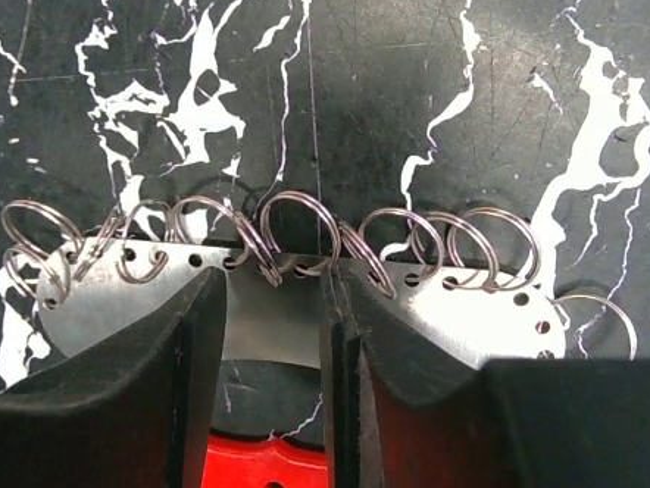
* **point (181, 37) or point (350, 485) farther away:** point (181, 37)
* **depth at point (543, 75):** 14.0 centimeters
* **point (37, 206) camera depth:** 16.5 centimeters
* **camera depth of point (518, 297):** 15.6 centimeters
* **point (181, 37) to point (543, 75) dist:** 9.2 centimeters
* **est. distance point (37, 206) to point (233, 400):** 8.2 centimeters
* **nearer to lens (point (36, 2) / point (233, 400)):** point (36, 2)
